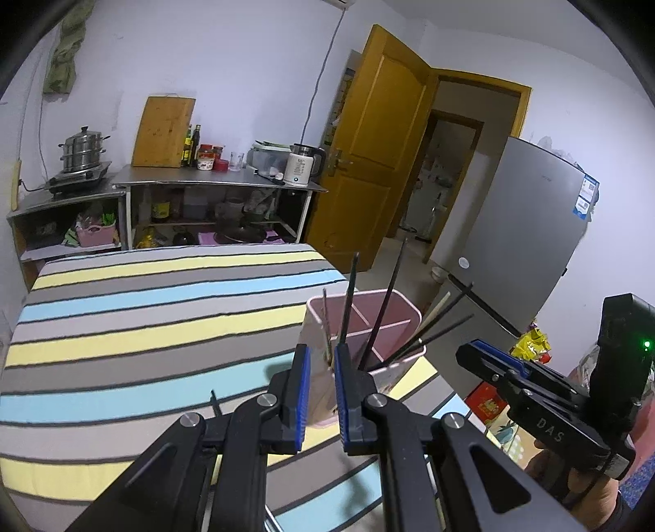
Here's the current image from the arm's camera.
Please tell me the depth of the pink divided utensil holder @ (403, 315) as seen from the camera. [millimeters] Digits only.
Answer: 348
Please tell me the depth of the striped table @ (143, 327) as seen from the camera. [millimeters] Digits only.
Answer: 331
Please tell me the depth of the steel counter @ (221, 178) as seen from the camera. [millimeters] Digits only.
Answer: 1192
